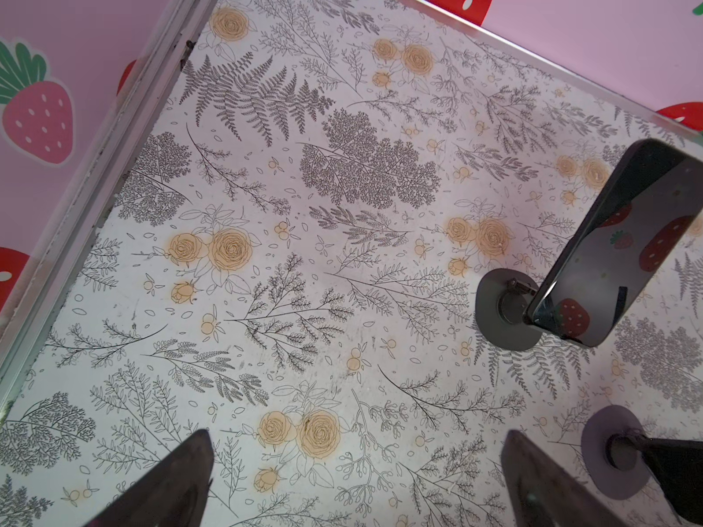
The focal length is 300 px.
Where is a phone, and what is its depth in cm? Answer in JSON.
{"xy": [660, 186], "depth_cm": 20.7}
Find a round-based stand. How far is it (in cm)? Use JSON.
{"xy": [499, 303], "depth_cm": 31.1}
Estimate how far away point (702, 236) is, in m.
0.369
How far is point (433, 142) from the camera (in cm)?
33.3
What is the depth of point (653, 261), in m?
0.224
